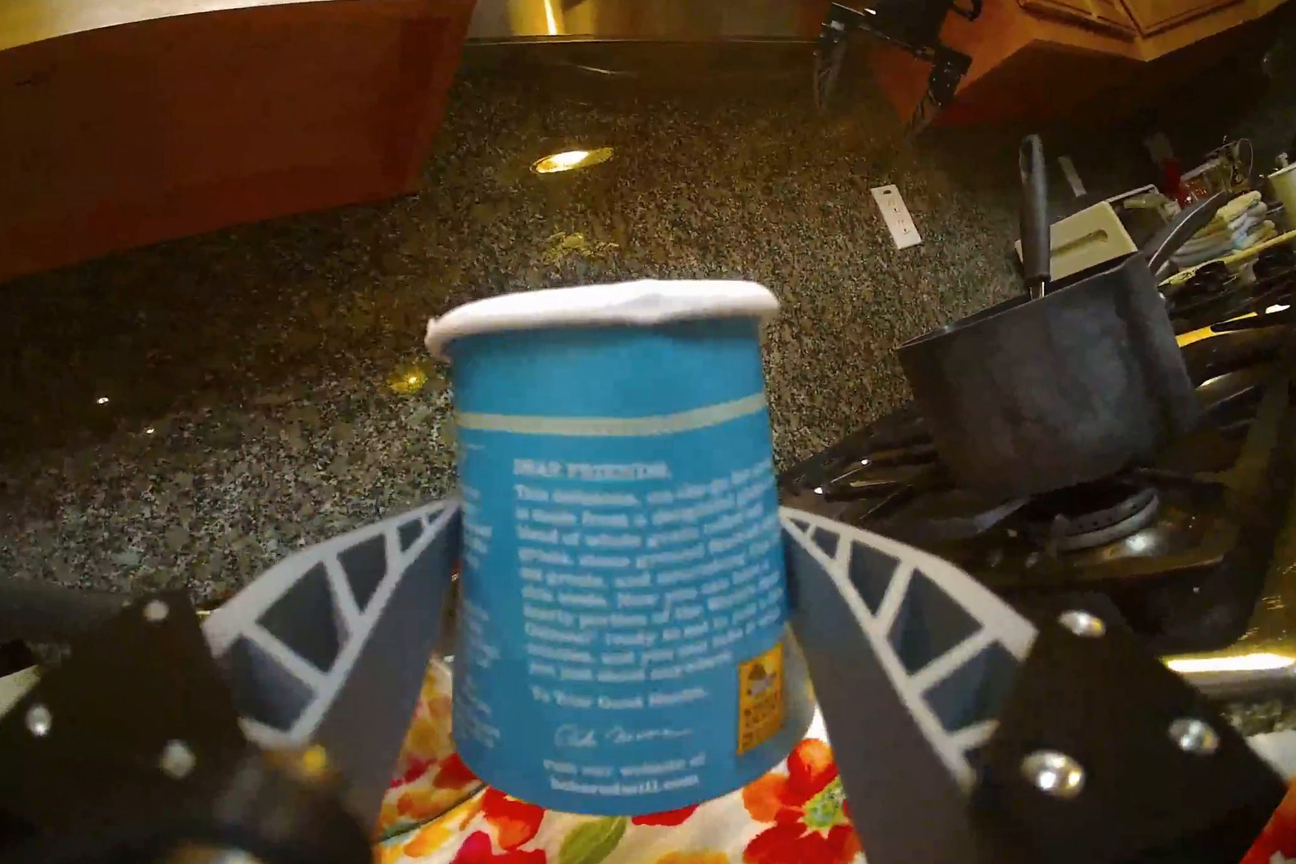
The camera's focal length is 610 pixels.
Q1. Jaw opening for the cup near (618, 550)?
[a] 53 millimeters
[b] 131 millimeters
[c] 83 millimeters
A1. a

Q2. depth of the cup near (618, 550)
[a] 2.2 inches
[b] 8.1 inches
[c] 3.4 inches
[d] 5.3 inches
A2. c

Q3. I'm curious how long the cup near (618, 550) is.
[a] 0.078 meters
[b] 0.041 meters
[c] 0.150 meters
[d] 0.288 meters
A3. a

